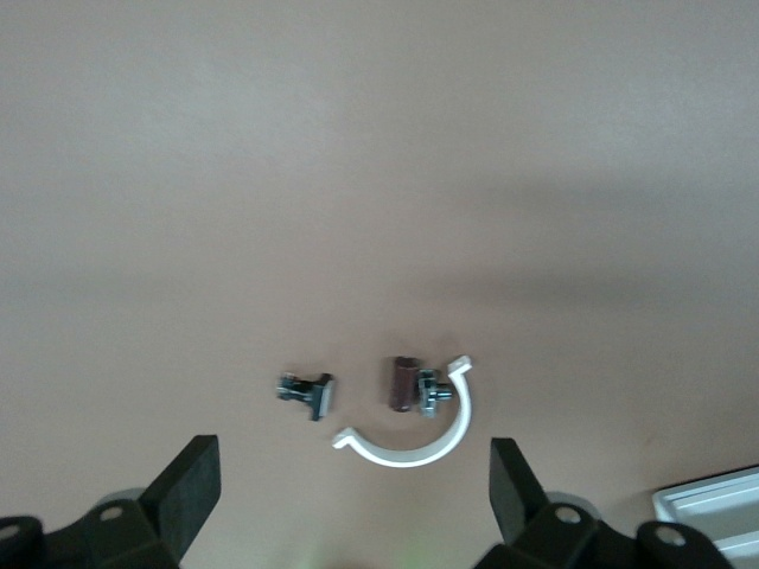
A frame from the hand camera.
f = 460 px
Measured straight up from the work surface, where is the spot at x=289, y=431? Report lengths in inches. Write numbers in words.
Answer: zero inches
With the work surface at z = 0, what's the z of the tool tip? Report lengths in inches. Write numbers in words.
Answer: fifteen inches
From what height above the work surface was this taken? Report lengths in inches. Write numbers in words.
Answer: twenty inches
